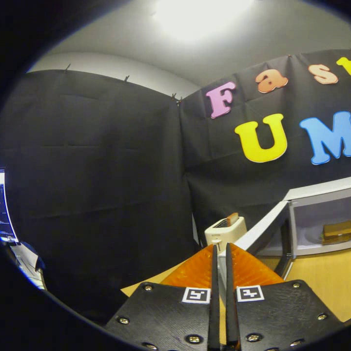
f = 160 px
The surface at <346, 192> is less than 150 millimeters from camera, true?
No
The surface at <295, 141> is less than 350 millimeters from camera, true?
No
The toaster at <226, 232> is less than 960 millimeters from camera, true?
Yes
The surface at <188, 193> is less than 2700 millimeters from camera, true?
Yes
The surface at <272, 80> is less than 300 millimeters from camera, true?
No
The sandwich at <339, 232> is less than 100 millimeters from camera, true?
No
